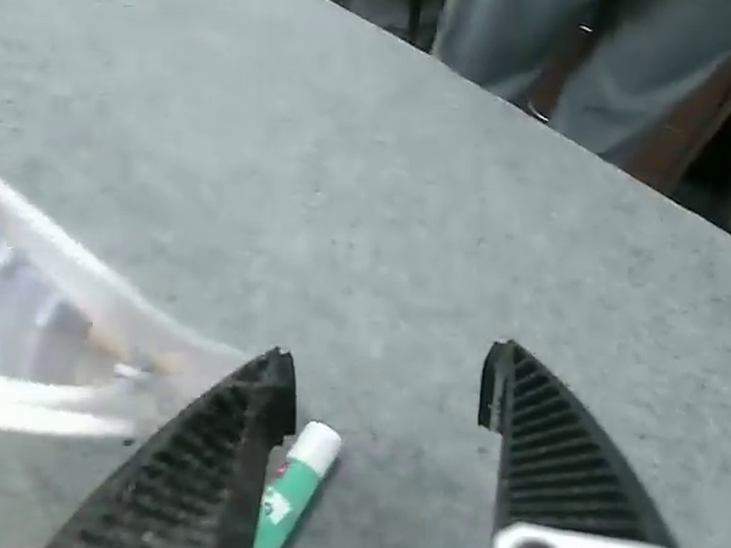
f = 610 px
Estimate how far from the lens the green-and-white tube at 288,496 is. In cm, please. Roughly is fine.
28 centimeters.

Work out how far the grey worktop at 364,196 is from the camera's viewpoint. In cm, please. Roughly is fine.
42 centimeters.

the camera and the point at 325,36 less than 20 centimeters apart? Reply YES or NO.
NO.

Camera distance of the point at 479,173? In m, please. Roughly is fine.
0.45 meters.

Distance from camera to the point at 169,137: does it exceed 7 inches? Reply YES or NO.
YES.

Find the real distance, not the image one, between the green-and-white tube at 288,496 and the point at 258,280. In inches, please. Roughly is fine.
5 inches.

